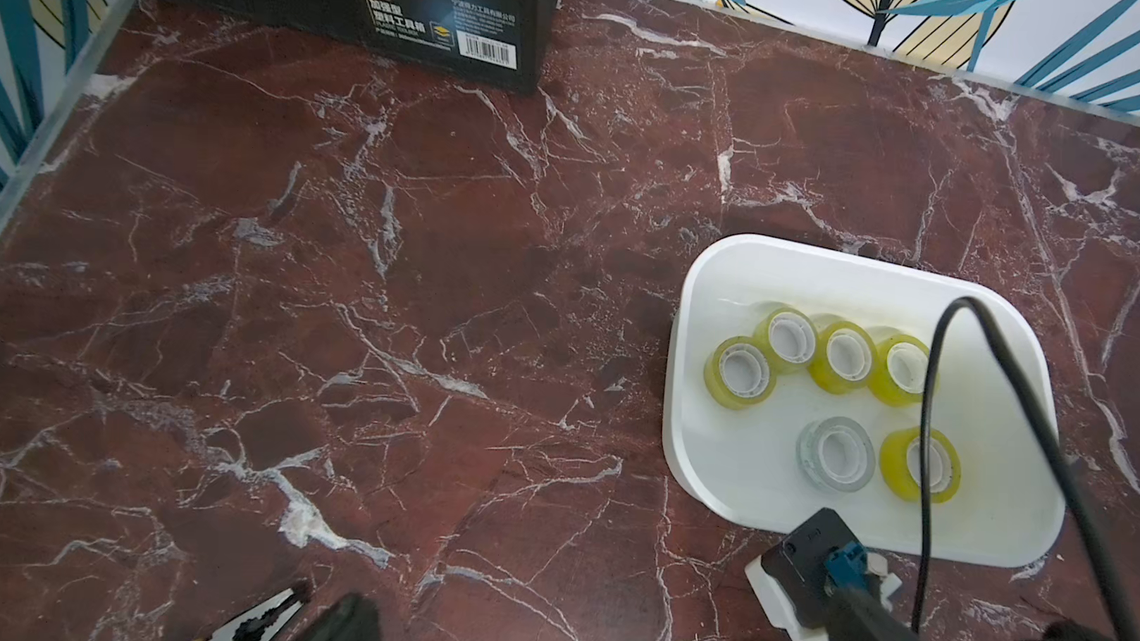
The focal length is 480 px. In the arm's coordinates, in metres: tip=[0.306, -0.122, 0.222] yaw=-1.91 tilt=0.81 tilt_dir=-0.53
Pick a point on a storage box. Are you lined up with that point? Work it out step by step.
Storage box: at (840, 263)
Going straight down, the gripper lands at: (534, 543)
Offset right in the image: about 0.186 m
Offset up in the image: about 0.160 m
Image right, in the arm's axes = (cos(yaw), sin(yaw)) = (cos(-1.91), sin(-1.91)) = (-0.333, -0.943)
Image up, in the arm's axes = (-sin(yaw), cos(yaw)) = (0.943, -0.333)
Move = offset right * image right + offset up * image up = 0.186 * (-0.333, -0.943) + 0.160 * (0.943, -0.333) = (0.089, -0.229) m
New position = tip + move = (0.306, -0.122) + (0.089, -0.229) = (0.395, -0.351) m
Length of the move = sqrt(0.089^2 + (-0.229)^2) = 0.246 m
Lined up (within 0.02 m)? 0.246 >= 0.02, so no
